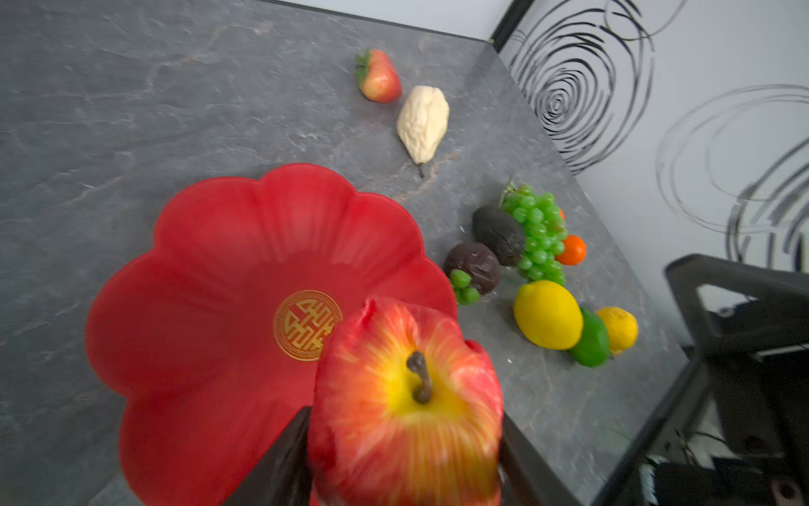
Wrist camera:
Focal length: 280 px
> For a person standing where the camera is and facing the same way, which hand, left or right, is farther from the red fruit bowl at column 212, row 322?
right
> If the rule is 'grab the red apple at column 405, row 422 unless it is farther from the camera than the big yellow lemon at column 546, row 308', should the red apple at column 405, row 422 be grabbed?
yes
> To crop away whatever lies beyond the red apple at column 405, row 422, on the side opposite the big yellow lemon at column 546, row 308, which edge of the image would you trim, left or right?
left
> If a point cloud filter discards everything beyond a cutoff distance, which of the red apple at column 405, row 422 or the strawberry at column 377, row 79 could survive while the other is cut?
the red apple
